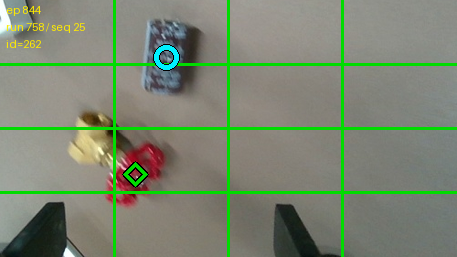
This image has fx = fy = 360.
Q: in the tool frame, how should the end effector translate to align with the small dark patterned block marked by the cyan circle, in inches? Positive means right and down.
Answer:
(-0.2, -3.0)
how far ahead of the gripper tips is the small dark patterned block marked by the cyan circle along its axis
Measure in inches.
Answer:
2.8
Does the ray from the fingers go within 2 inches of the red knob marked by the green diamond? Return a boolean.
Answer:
True
